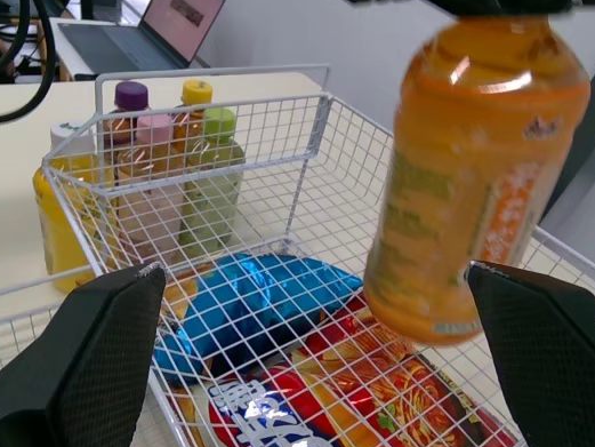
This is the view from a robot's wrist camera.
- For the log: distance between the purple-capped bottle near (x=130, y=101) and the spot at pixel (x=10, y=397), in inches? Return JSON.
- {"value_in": 15.5}
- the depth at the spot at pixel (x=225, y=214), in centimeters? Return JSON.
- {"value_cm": 45.6}
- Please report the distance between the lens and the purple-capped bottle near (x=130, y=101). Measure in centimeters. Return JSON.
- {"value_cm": 40.6}
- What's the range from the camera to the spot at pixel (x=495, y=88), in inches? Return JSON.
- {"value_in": 5.5}
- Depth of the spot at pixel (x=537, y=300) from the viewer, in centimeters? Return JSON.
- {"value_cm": 7.8}
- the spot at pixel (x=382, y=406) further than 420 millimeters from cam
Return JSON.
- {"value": false}
